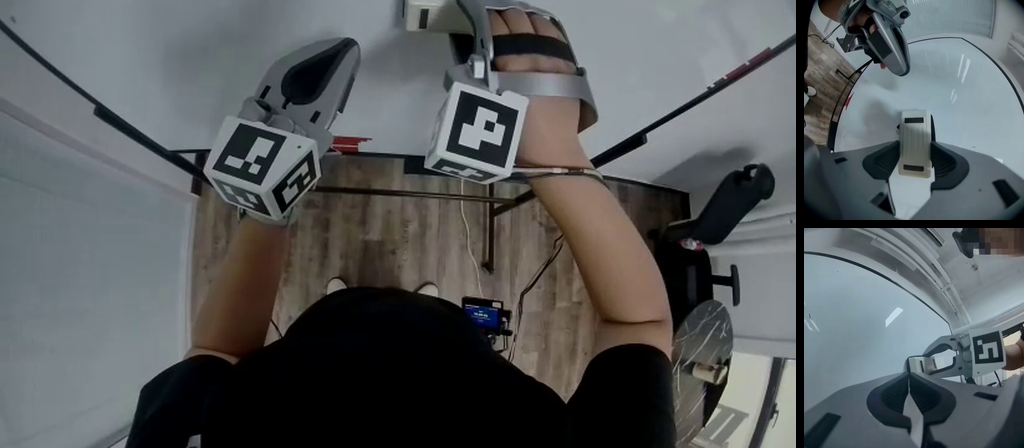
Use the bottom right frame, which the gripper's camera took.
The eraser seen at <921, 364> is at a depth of 7 inches.
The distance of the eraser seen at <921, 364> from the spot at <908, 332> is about 4 inches.
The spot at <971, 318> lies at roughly 68 inches from the camera.
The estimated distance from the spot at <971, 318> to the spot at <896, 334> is 91 inches.
